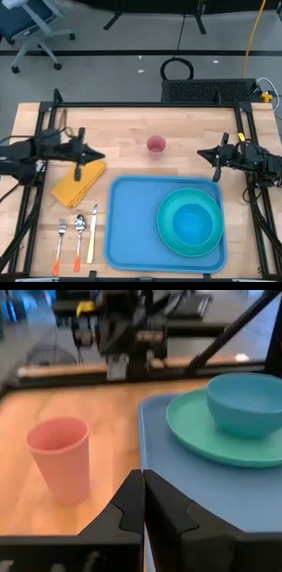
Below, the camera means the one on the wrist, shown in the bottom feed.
Question: longest dimension the cup at x=62, y=459
I need it in millimeters. A rough figure will do. Answer in JSON.
Answer: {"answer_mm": 119}

Question: Before I do anything, I need to know how wide the cup at x=62, y=459 is. I need it in millimeters. A rough figure will do. Answer in JSON.
Answer: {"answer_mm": 68}

Question: Looking at this photo, what's the depth of the cup at x=62, y=459, in millimeters? A rough figure will do. Answer in JSON.
Answer: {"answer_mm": 301}

